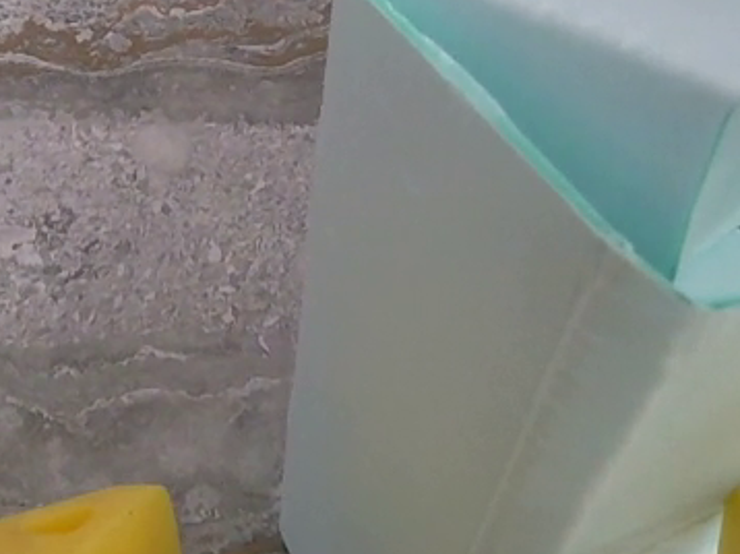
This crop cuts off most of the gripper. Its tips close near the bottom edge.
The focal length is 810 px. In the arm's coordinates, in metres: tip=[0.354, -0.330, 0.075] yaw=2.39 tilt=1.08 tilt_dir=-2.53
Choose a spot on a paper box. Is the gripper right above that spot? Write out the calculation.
Paper box: at (606, 278)
Where the gripper would land: (447, 531)
Offset right in the image ≈ -0.008 m (measured parallel to the ground, though from here the point appears right of the landing spot)
Offset up in the image ≈ 0.005 m
Image right, in the arm's axes = (cos(yaw), sin(yaw)) = (cos(2.39), sin(2.39)) = (-0.731, 0.683)
Image up, in the arm's axes = (-sin(yaw), cos(yaw)) = (-0.683, -0.731)
Move = offset right · image right + offset up · image up = -0.008 · (-0.731, 0.683) + 0.005 · (-0.683, -0.731) = (0.002, -0.009) m
New position = tip + move = (0.354, -0.330) + (0.002, -0.009) = (0.356, -0.339) m
Distance to move = √(0.002² + (-0.009)²) = 0.009 m
Lined up (within 0.02 m)? 0.009 < 0.02, so yes
